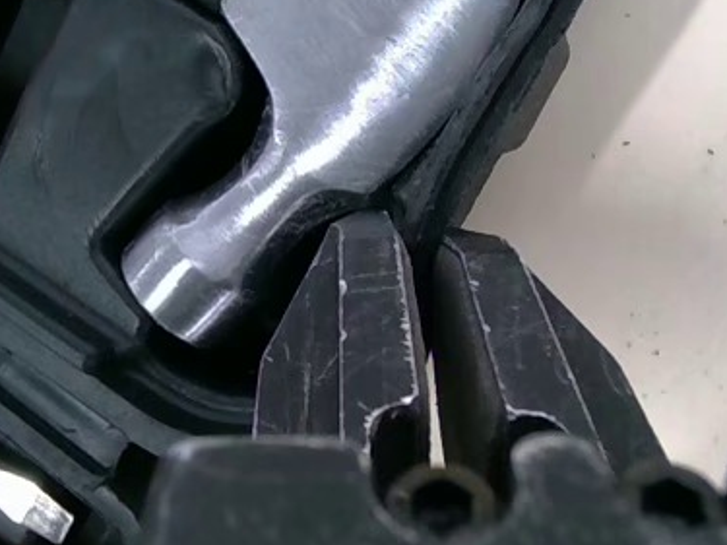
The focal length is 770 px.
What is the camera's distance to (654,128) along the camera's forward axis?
119 millimetres

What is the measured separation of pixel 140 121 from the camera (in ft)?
0.363

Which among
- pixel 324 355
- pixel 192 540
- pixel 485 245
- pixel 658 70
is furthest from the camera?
pixel 658 70

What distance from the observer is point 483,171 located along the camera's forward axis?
104mm

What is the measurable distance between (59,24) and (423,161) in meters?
0.067

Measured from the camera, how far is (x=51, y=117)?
0.381ft

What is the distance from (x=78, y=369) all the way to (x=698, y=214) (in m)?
0.097

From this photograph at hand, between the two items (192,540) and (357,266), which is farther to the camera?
(357,266)

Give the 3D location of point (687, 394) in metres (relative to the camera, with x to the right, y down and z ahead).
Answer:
(0.053, 0.020, 0.127)

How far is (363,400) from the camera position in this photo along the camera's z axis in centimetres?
6.5

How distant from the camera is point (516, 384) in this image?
0.067 m

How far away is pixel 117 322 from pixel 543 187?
70mm

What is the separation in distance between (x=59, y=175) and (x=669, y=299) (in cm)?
9.8

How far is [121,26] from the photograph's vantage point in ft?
0.366

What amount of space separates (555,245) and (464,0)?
0.047 meters

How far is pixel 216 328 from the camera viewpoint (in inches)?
4.34

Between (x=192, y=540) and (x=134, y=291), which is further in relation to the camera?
(x=134, y=291)

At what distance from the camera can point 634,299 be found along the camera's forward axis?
0.413ft

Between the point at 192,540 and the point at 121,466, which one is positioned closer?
the point at 192,540

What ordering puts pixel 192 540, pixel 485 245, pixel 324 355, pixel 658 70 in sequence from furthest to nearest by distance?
pixel 658 70 > pixel 485 245 > pixel 324 355 > pixel 192 540

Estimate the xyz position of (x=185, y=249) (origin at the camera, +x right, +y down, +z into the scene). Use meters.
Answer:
(-0.026, -0.004, 0.111)

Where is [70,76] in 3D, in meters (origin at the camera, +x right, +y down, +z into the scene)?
(-0.044, -0.030, 0.114)

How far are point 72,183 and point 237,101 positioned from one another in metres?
0.029
